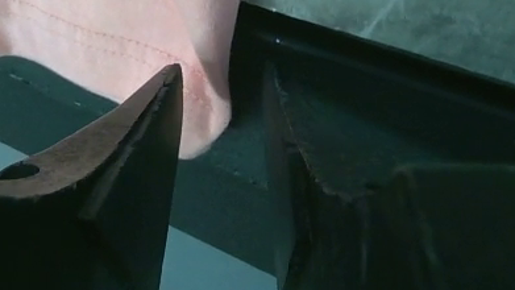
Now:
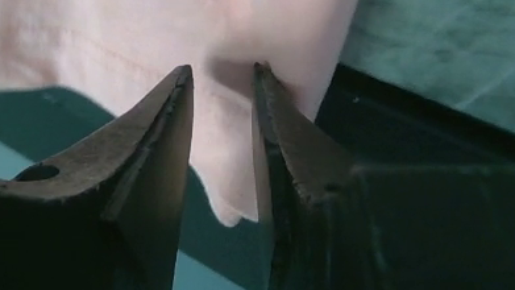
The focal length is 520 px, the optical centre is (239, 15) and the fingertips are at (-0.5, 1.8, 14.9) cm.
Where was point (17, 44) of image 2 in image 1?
out of view
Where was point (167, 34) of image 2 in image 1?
out of view
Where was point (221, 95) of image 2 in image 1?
[155, 47]
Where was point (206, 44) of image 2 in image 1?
out of view
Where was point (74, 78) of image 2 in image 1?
[26, 46]
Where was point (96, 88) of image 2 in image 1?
[46, 54]
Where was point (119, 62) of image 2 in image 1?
[62, 25]
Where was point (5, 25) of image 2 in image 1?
out of view
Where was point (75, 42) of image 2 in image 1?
[23, 11]
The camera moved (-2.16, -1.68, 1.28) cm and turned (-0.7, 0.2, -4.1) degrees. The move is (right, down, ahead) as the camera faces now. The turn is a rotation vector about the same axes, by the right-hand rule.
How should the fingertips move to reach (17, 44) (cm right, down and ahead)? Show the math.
Same point in image 1: out of view, so can't triangulate
Depth by eye ~ 18.0 cm
Right of the camera = (x - centre x) * depth / focal length = (17 - 239) * 18.0 / 520 = -7.7 cm
Down from the camera = (y - centre y) * depth / focal length = (44 - 15) * 18.0 / 520 = 1.0 cm
From the fingertips = (right, down, depth) - fingertips = (-7.7, 1.0, 18.0) - (-0.5, 1.8, 14.9) = (-7.2, -0.8, 3.1) cm
Is that point where the fingertips would close? no
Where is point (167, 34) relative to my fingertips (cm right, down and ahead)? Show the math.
Same point in image 1: out of view, so can't triangulate
Depth by eye ~ 15.4 cm
Right of the camera = (x - centre x) * depth / focal length = (167 - 239) * 15.4 / 520 = -2.1 cm
Down from the camera = (y - centre y) * depth / focal length = (34 - 15) * 15.4 / 520 = 0.6 cm
From the fingertips = (right, down, depth) - fingertips = (-2.1, 0.6, 15.4) - (-0.5, 1.8, 14.9) = (-1.6, -1.2, 0.5) cm
Is that point where the fingertips would close? maybe
